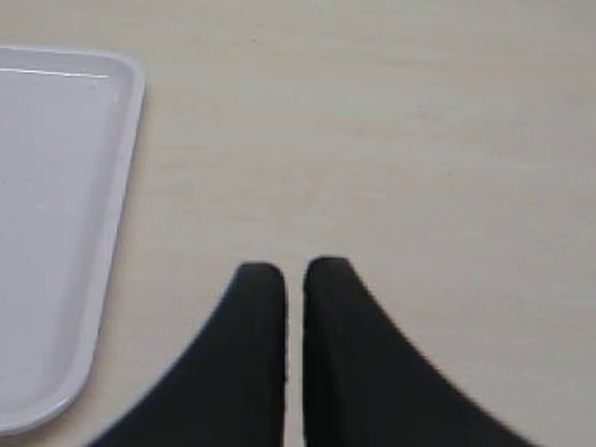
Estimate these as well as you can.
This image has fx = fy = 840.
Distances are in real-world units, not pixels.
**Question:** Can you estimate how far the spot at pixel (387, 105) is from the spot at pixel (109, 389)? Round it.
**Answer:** Around 10 inches

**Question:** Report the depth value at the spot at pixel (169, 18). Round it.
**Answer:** Around 22 inches

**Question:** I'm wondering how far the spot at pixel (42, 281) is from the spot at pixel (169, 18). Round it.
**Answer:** Around 10 inches

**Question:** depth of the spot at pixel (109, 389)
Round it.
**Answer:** Around 13 inches

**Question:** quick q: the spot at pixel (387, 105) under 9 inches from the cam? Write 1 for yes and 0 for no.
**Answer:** 0

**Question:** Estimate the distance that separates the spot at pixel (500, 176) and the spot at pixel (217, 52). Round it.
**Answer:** Around 8 inches

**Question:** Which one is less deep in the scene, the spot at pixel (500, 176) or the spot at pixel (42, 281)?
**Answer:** The spot at pixel (42, 281)

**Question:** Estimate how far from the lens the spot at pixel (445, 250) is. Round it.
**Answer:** Around 17 inches

